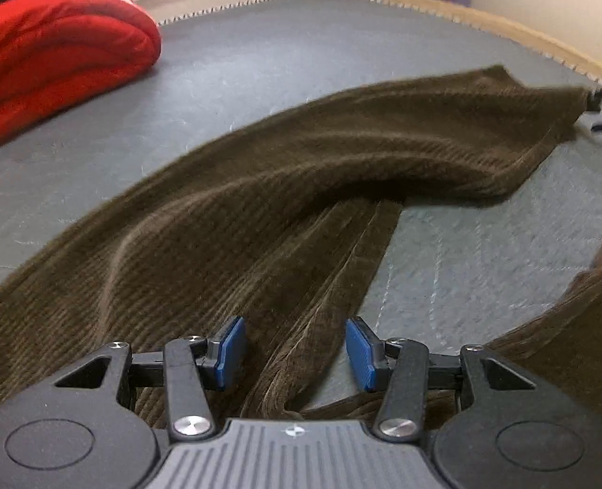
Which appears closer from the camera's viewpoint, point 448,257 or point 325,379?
point 325,379

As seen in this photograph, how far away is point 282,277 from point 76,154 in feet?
1.221

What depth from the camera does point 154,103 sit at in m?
0.471

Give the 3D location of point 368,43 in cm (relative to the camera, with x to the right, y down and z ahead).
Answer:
(13.8, -40.2, 61.5)

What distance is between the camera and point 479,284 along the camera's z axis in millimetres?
201

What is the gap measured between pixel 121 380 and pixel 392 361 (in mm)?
80

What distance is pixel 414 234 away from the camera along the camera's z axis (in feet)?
0.760

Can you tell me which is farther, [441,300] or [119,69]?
[119,69]

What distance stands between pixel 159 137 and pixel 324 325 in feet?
1.077

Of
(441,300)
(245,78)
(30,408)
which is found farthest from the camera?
(245,78)

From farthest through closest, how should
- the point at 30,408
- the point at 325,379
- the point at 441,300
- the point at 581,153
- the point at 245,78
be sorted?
the point at 245,78 → the point at 581,153 → the point at 441,300 → the point at 325,379 → the point at 30,408

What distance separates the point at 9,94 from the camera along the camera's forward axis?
0.406 meters

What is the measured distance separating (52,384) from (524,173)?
1.128ft

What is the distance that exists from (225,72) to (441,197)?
443mm

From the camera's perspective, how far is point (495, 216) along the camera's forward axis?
0.789 ft

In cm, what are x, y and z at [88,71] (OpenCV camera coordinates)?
(-37.6, -31.0, 48.8)

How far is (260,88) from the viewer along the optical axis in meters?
0.467

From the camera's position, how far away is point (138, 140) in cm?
38.8

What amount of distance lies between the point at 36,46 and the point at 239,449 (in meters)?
0.639

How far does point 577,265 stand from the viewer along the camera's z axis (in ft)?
0.651

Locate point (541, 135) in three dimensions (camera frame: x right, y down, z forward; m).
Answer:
(0.268, -0.121, 0.312)

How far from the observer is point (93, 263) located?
0.750 ft

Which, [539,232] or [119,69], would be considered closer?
[539,232]
